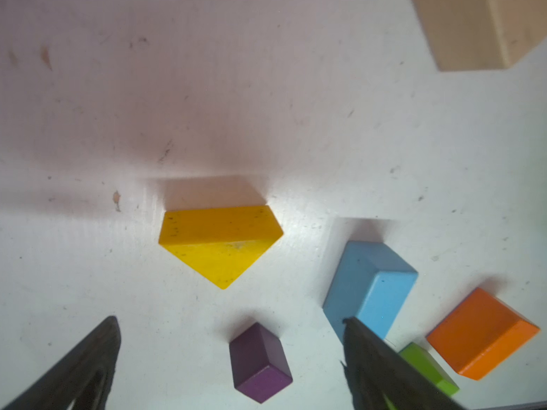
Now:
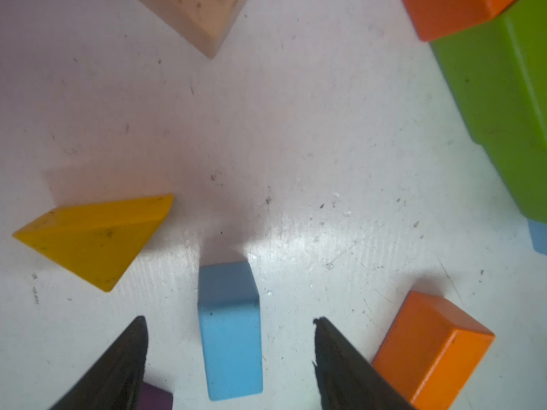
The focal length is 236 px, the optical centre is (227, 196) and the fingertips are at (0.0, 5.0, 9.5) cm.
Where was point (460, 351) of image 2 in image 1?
[516, 335]
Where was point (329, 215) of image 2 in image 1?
[454, 219]
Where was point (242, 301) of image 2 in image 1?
[404, 270]
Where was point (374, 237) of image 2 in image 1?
[475, 242]
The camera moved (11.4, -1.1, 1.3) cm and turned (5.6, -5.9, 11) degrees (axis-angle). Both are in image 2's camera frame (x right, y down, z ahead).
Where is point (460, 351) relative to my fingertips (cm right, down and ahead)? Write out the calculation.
Same point in image 1: (516, 335)
Lens distortion: small
With the camera's turn undone = (516, 335) rotated by (-5.6, 5.9, -11) degrees = (638, 319)
Shift in x = 638 − 460 = 178 px
Pixels from centre = 638 − 227 = 411 px
Depth = (focal length × move right − pixels from centre × move ahead) / shift = (236 × 11.4 − 411 × 1.3) / 178 = (2690.4 − 534.3) / 178 = 2156.1 / 178 = 12.1 cm
Right of the camera ≈ 12.0 cm
Down from the camera ≈ 7.5 cm
From the fingertips = (right, down, depth) − fingertips = (12.0, 7.5, 12.1) − (0.0, 5.0, 9.5) = (12.0, 2.5, 2.6) cm
If I closed now, would that point be between the fingertips? no
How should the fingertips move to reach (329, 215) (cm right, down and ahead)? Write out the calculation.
Same point in image 1: (454, 219)
Lens distortion: small
With the camera's turn undone = (454, 219) rotated by (-5.6, 5.9, -11) degrees = (510, 195)
Shift in x = 510 − 329 = 181 px
Pixels from centre = 510 − 227 = 283 px
Depth = (focal length × move right − pixels from centre × move ahead) / shift = (236 × 11.4 − 283 × 1.3) / 181 = (2690.4 − 367.9) / 181 = 2322.5 / 181 = 12.8 cm
Right of the camera = (x − centre x) × depth / focal length = (329 − 227) × 12.8 / 236 = 5.5 cm
Down from the camera = (y − centre y) × depth / focal length = (215 − 196) × 12.8 / 236 = 1.0 cm
From the fingertips = (right, down, depth) − fingertips = (5.5, 1.0, 12.8) − (0.0, 5.0, 9.5) = (5.5, -4.0, 3.3) cm
If I closed now, would that point be between the fingertips? no
